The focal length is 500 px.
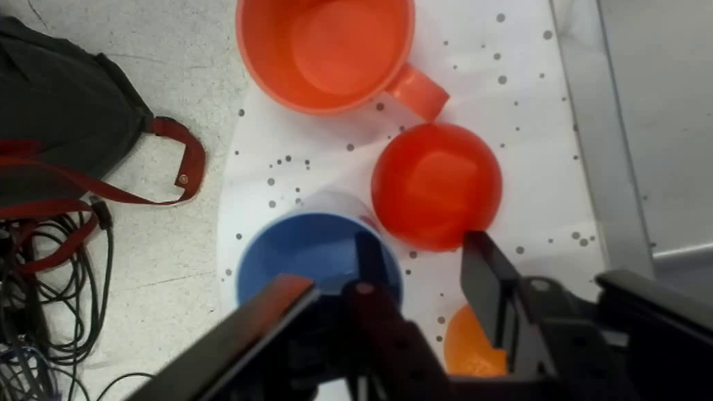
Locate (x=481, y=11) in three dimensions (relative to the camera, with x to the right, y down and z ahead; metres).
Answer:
(0.046, -0.070, 0.188)

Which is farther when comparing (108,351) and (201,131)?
(108,351)

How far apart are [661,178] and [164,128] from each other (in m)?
0.712

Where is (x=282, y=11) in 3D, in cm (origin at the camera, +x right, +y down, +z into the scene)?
(-2.7, -6.9, 18.3)

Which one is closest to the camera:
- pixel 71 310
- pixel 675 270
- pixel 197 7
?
pixel 675 270

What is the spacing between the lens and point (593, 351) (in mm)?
93

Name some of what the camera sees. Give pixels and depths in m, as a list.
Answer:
- red ball (436, 185): 0.167 m
- orange (466, 346): 0.177 m
- red-orange mug (337, 38): 0.195 m

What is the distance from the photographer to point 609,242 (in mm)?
187

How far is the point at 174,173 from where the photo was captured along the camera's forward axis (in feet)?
2.649

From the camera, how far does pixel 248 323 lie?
107mm

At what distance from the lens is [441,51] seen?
0.192 meters

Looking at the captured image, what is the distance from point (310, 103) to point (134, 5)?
0.748m

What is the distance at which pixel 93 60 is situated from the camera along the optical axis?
774mm

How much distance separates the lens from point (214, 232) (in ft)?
2.661

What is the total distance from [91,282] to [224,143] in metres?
0.351

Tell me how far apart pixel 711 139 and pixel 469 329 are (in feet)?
0.501

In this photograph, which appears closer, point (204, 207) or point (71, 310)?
point (204, 207)

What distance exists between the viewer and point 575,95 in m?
0.183
